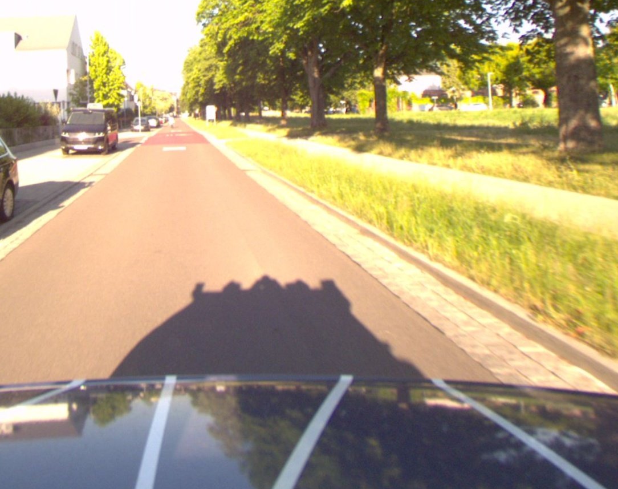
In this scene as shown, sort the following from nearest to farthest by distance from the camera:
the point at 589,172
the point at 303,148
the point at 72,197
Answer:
the point at 589,172
the point at 72,197
the point at 303,148

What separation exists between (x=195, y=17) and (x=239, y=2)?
4.82 m

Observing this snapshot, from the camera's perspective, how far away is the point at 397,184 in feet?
25.9

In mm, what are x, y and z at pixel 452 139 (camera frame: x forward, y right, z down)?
(15169, 3631, -2879)

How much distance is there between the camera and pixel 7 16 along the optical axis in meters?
41.9

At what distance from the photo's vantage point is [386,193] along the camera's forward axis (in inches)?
315

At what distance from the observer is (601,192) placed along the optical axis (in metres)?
8.12

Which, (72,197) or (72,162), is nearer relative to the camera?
(72,197)

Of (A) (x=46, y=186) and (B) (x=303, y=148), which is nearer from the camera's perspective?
(A) (x=46, y=186)

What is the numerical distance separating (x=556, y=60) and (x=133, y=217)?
9.30m

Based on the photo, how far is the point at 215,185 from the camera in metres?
10.1

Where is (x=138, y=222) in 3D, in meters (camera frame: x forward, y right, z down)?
(7.96, -2.70, -0.27)

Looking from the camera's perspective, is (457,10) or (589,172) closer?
(589,172)

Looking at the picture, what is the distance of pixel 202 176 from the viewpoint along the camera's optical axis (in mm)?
11287

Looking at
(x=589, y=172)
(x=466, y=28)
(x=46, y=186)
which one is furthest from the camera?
(x=466, y=28)

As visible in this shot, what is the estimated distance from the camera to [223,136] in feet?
84.0

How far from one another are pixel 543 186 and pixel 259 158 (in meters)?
7.78

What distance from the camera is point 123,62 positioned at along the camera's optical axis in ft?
166

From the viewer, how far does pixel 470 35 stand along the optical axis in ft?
60.4

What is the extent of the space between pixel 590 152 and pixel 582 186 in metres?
2.70

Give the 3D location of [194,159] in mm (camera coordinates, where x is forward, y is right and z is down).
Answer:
(15012, -3408, -2377)

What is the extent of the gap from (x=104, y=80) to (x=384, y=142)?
39.9m

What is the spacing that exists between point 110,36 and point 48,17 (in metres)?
7.47
